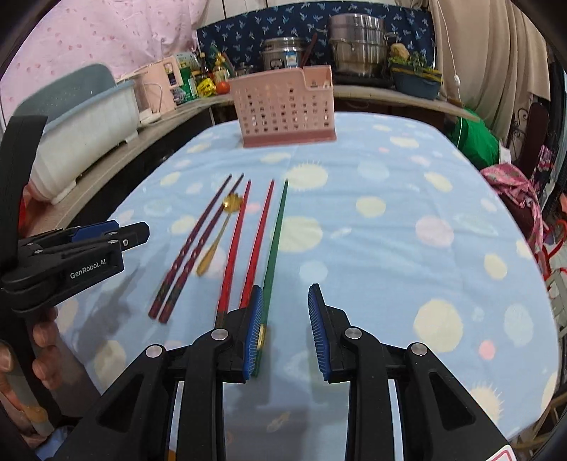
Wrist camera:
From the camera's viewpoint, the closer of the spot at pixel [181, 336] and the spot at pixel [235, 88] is the spot at pixel [181, 336].
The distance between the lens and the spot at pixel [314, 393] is 0.120 m.
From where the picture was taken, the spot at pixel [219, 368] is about 0.063 m away.
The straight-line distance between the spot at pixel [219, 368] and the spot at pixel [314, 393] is 0.092 m.
